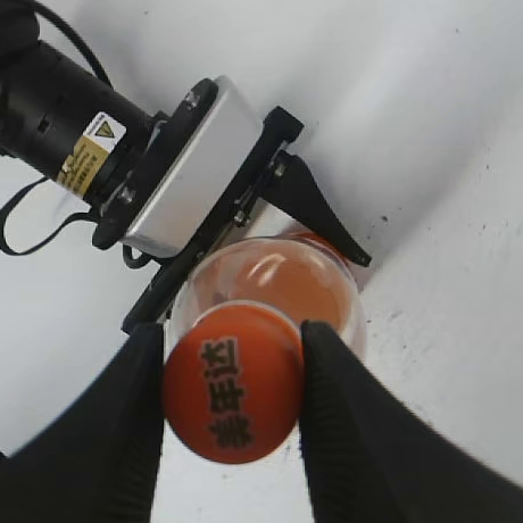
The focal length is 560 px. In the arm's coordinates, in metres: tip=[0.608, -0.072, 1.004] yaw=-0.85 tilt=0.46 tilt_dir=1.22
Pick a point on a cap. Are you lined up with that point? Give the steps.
Cap: at (232, 393)
Spot straight below the gripper: (234, 368)
Offset right in the picture: about 0.002 m
Offset up in the picture: about -0.003 m
Picture right, in the arm's axes = (cos(yaw), sin(yaw)) = (cos(-0.85), sin(-0.85)) = (0.660, -0.751)
Picture up, in the arm's axes = (-sin(yaw), cos(yaw)) = (0.751, 0.660)
Move = offset right * picture right + offset up * picture up = 0.002 * (0.660, -0.751) + (-0.003) * (0.751, 0.660) = (-0.001, -0.003) m
New position = tip + move = (0.608, -0.072) + (-0.001, -0.003) = (0.607, -0.075) m
Distance to move = sqrt((-0.001)^2 + (-0.003)^2) = 0.003 m
Lined up (within 0.02 m)? 0.003 < 0.02, so yes
